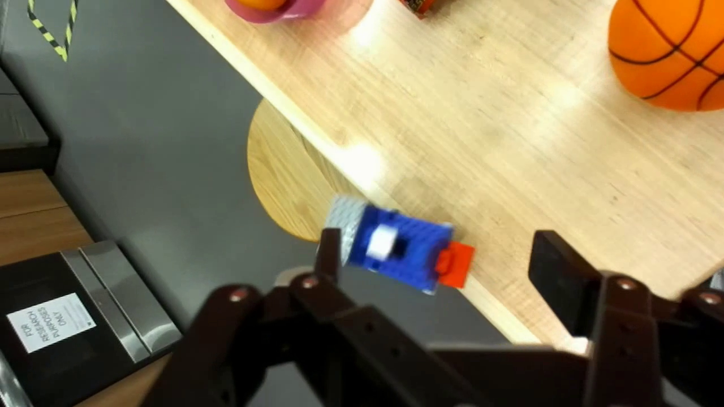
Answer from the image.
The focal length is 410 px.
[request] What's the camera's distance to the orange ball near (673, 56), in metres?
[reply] 0.193 m
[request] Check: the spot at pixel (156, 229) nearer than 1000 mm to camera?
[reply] no
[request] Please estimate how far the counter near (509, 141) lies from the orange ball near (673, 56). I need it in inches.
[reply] 5.1 in
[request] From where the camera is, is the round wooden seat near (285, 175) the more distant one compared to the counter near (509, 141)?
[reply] yes
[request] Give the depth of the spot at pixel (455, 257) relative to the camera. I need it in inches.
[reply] 13.4 in
